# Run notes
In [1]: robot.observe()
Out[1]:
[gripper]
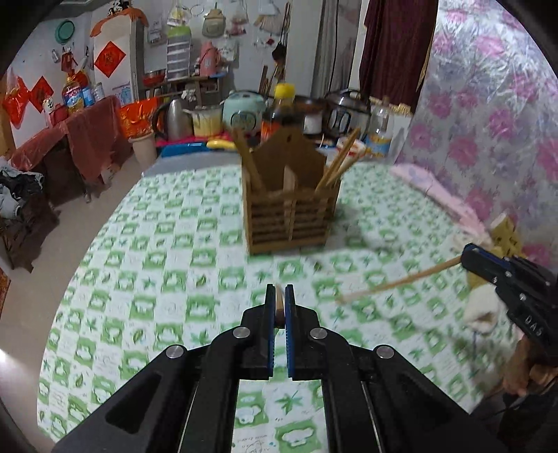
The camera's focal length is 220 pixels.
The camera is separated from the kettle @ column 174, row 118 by 831 millimetres.
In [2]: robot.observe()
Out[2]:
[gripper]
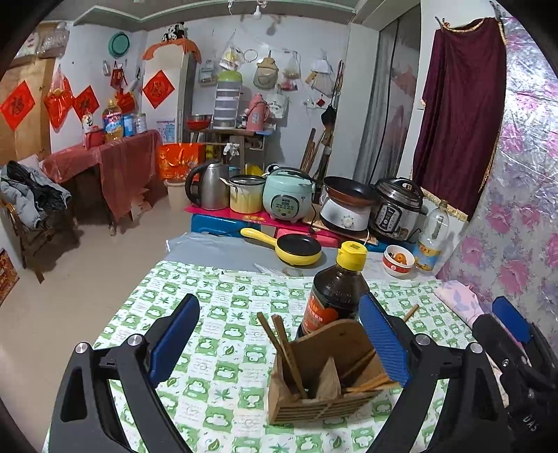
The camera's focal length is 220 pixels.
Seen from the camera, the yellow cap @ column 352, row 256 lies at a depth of 225 millimetres.
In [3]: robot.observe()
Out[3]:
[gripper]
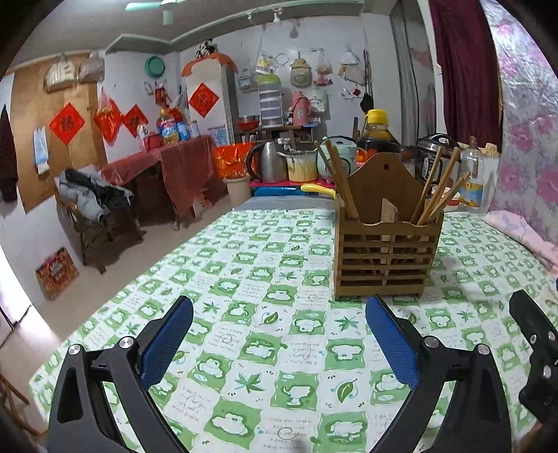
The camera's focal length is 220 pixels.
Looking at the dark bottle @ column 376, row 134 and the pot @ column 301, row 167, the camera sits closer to the dark bottle.
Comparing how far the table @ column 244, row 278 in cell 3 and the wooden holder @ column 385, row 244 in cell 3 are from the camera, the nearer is the wooden holder.
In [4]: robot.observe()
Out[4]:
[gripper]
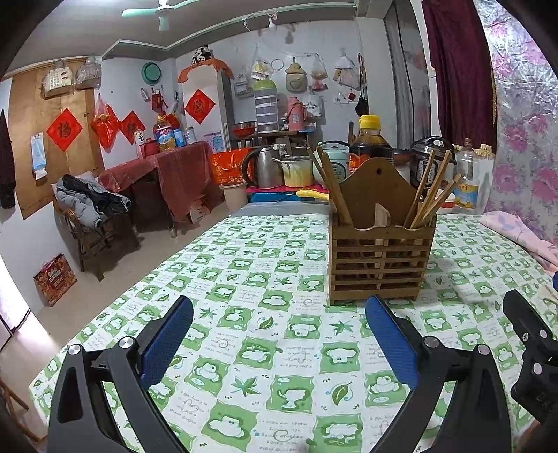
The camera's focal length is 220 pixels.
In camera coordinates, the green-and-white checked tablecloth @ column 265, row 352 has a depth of 220 millimetres.
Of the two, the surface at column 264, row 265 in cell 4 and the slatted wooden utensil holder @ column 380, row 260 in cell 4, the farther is the surface at column 264, row 265 in cell 4.
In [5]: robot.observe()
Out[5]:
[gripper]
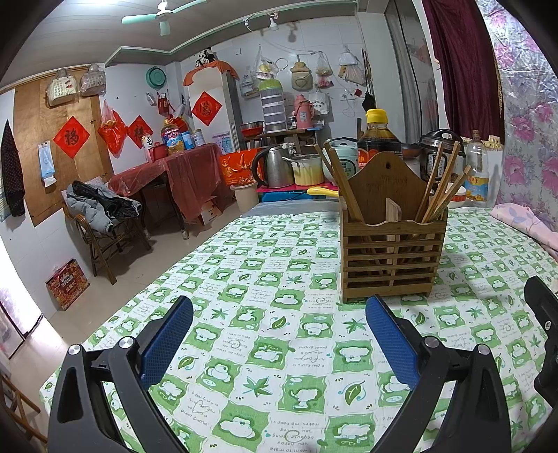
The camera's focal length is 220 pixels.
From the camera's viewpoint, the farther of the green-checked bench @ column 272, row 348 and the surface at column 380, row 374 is the green-checked bench @ column 272, row 348.
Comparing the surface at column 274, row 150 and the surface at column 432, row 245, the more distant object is the surface at column 274, row 150.
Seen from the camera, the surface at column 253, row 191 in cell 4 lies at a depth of 1079 millimetres.
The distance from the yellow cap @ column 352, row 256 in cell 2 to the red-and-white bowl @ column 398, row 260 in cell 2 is 565 millimetres.
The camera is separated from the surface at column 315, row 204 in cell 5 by 783 millimetres.
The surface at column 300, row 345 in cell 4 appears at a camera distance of 226 millimetres.
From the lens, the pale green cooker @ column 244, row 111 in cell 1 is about 826 millimetres away.
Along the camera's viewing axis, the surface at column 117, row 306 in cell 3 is 268 millimetres out.
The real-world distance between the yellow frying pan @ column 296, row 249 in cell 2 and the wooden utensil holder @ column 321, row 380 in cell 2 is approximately 459 millimetres.
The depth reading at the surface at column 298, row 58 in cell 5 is 1812 millimetres.
